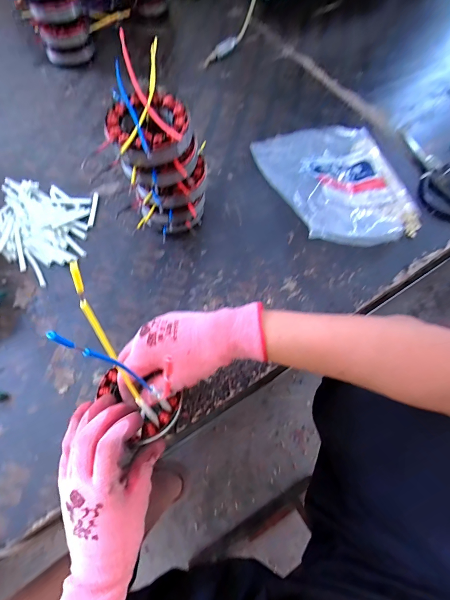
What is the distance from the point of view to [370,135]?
0.548 metres

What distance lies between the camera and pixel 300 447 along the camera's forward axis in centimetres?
84.8

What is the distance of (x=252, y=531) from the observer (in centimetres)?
75.4

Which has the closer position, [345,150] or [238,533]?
[345,150]

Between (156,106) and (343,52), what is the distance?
1.900 feet

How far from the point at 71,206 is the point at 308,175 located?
0.351 m

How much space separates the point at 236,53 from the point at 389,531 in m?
0.838

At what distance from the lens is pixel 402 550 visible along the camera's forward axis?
32.4 cm

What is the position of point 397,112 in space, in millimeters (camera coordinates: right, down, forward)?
(334, -361, 605)

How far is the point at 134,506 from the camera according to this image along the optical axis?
0.272 metres

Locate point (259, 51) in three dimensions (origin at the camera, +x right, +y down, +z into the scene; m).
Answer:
(0.072, -0.524, 0.661)

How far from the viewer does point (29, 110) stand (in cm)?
55.8

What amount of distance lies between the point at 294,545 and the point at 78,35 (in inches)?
46.20

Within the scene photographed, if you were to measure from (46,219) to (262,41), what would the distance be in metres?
0.608

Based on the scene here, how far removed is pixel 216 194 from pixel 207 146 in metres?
0.105

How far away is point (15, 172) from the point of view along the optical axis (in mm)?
488

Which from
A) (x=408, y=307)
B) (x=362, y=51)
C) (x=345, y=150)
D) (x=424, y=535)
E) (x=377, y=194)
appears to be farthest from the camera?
(x=408, y=307)

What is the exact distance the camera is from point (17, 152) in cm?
51.0

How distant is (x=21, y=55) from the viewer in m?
0.616

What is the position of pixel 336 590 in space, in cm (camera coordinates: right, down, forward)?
(11.8, 30.6, 33.0)

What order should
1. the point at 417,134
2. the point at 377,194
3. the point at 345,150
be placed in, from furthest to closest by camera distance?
the point at 417,134
the point at 345,150
the point at 377,194

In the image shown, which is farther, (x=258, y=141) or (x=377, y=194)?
(x=258, y=141)

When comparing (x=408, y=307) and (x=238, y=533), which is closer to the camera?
(x=238, y=533)
